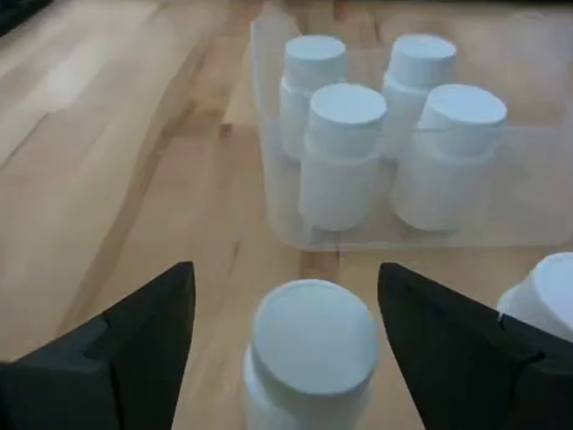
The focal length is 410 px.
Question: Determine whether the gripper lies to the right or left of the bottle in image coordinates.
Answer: left

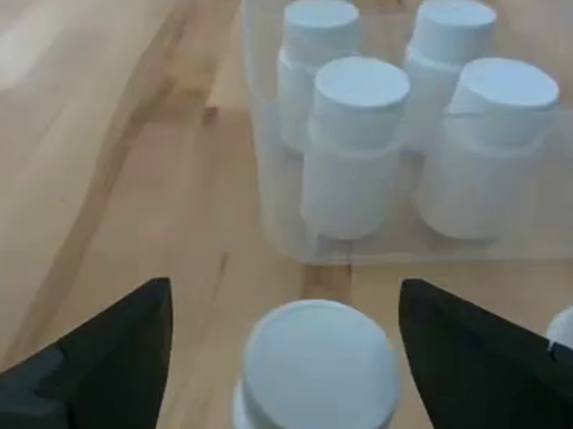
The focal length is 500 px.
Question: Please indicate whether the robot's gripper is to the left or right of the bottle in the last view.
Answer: left

